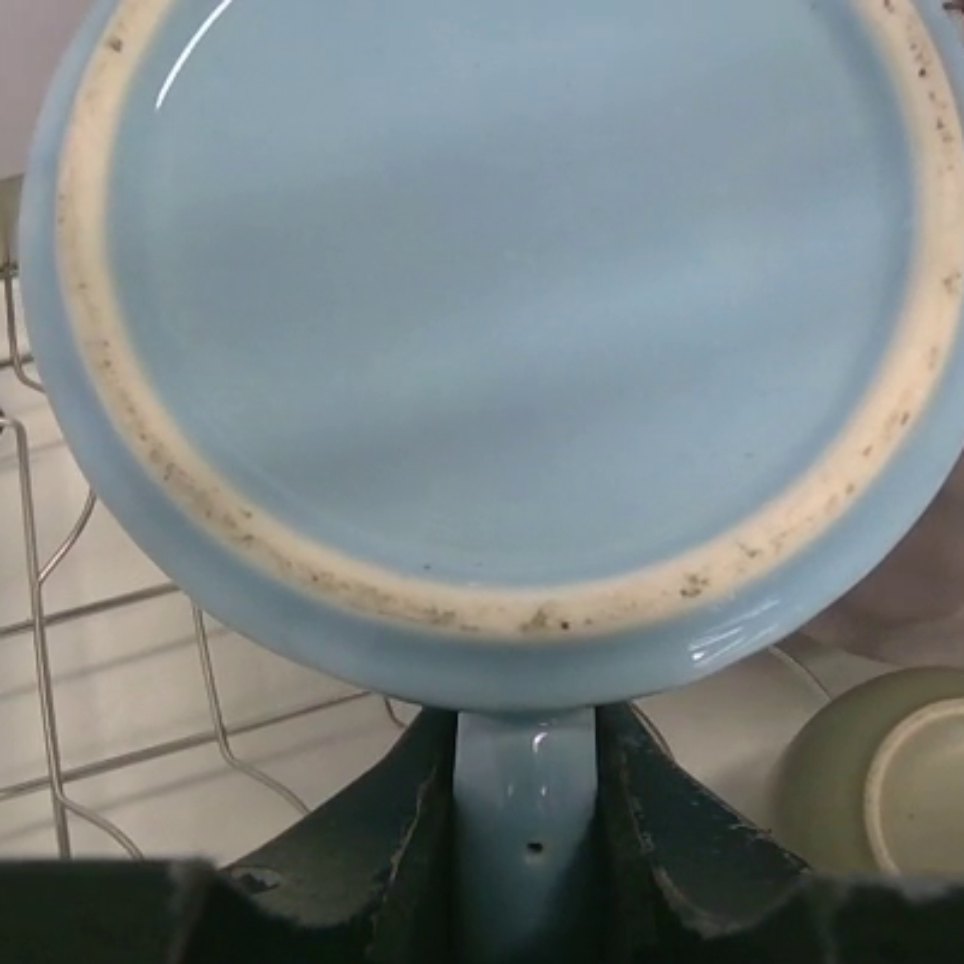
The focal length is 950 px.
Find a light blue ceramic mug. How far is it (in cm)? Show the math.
Location: (514, 350)
Opposite edges: (107, 504), (924, 504)
Span in the image = 924 - 107 = 817 px
Physical span ≈ 7.7 cm
Depth = focal length · physical span / span in the image = 950 · 7.7 / 817 = 9.0 cm
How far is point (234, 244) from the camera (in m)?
0.094
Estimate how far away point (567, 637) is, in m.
0.082
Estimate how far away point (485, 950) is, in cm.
10.1
